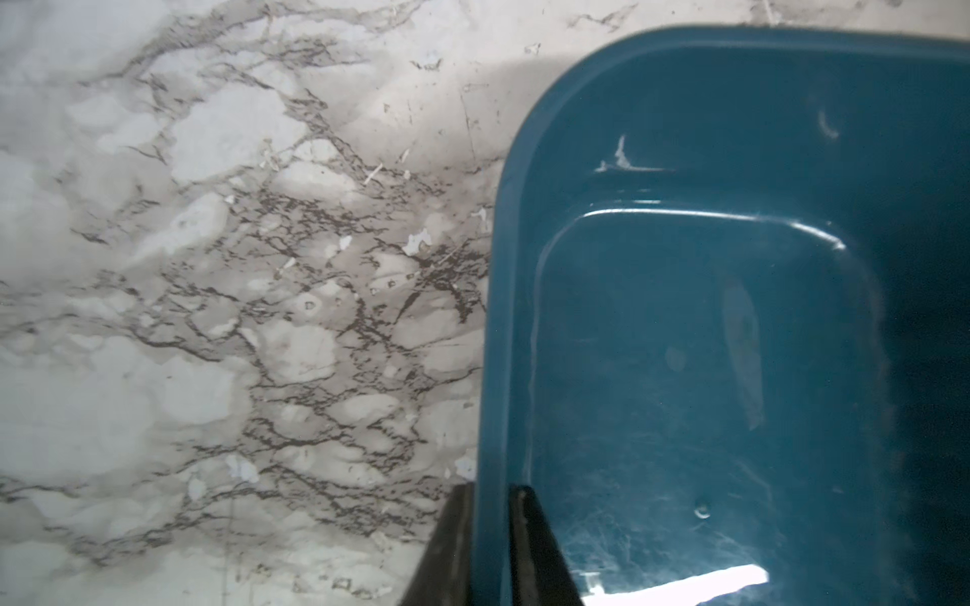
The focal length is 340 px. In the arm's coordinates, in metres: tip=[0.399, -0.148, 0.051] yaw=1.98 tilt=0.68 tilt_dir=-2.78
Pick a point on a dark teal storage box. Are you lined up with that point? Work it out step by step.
Dark teal storage box: pixel (725, 402)
Going straight down, the gripper lands at: (490, 501)
Gap right in the picture ≈ 0.089 m
Gap up in the picture ≈ 0.024 m
Picture right, in the arm's axes = (cos(yaw), sin(yaw)) = (cos(1.98), sin(1.98)) = (-0.398, 0.917)
Picture up, in the arm's axes = (-sin(yaw), cos(yaw)) = (-0.917, -0.398)
Move = gap right × picture right + gap up × picture up = 0.089 × (-0.398, 0.917) + 0.024 × (-0.917, -0.398) = (-0.057, 0.072) m
New position = tip + move = (0.399, -0.148) + (-0.057, 0.072) = (0.342, -0.076) m
Distance to move = √((-0.057)² + 0.072²) = 0.092 m
Lined up (within 0.02 m)? 0.092 ≥ 0.02, so no
